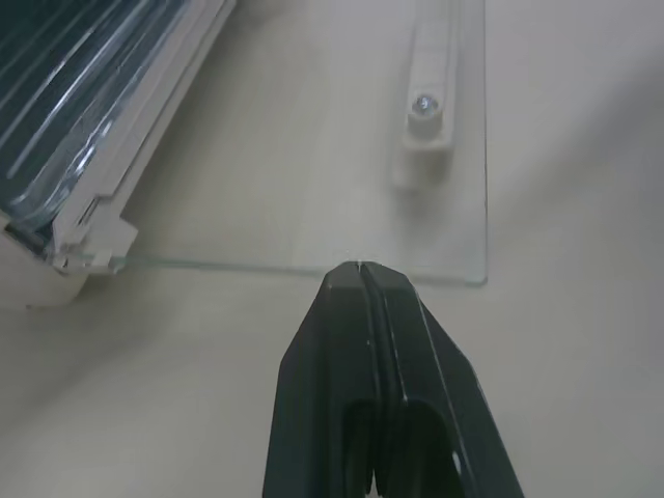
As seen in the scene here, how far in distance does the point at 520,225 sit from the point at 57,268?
175 mm

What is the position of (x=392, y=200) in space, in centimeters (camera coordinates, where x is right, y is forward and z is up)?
(2.7, 18.2, 2.2)

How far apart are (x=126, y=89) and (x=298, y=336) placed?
168mm

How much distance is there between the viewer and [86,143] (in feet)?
0.548

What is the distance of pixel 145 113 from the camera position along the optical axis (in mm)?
175

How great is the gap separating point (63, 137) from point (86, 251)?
0.201 feet

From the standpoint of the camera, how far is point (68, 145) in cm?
17.0

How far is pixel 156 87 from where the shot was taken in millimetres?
182

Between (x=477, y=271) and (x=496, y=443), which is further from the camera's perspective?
(x=477, y=271)

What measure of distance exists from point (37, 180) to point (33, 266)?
0.130 feet

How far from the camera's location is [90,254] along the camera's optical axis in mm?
149

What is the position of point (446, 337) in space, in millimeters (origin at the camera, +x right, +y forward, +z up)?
(19, 67, -14)

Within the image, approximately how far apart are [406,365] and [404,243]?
11.3 cm

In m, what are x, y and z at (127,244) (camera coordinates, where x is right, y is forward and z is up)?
(-0.080, 0.159, 0.002)

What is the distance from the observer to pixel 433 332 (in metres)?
0.067

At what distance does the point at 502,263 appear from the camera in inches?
6.17

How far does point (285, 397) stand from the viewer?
0.201ft

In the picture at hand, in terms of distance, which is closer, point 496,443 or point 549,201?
point 496,443

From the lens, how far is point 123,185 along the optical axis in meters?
0.164

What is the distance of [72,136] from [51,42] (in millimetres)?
86
